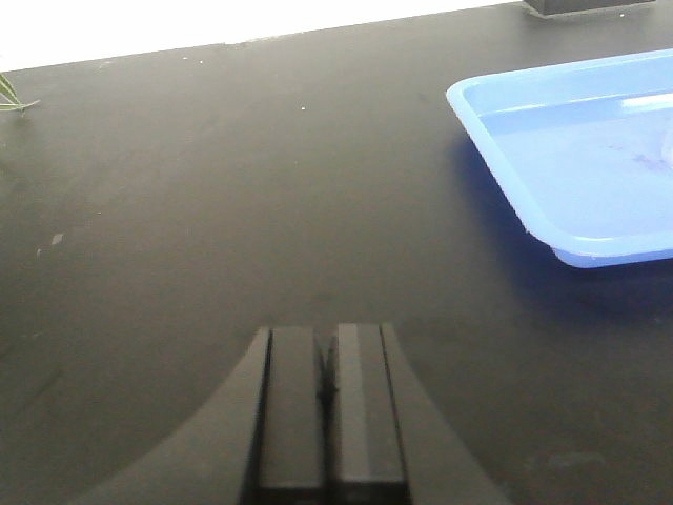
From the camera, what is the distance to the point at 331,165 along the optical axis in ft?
1.409

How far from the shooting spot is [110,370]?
10.91 inches

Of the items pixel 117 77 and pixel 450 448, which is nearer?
pixel 450 448

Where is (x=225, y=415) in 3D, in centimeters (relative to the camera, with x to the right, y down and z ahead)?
(-1.6, 2.9, 8.2)

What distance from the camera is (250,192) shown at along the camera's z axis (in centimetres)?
41.2

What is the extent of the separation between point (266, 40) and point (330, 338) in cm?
58.2

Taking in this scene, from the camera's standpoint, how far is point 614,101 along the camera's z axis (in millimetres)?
452

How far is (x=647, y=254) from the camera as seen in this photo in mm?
272

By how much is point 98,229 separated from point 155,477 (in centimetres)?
36.1

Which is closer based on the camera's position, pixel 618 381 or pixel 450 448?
pixel 450 448

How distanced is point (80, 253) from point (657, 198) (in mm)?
394

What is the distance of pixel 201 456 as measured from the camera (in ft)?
0.231

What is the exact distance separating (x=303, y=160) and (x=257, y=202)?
0.229ft

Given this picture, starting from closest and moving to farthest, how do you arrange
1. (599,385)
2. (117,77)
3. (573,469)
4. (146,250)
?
1. (573,469)
2. (599,385)
3. (146,250)
4. (117,77)

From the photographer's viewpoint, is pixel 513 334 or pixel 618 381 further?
pixel 513 334

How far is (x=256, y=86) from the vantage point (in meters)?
0.607

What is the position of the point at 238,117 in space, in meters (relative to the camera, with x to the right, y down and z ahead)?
(-0.090, -0.118, 0.539)

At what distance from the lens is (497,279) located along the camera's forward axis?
0.974ft

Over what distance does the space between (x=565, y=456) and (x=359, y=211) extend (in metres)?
0.204

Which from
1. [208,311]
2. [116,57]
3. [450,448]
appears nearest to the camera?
[450,448]

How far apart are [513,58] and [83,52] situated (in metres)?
0.623

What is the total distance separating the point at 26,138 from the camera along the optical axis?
560mm

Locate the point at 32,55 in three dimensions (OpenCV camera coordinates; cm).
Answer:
(-44.9, -26.9, 79.5)
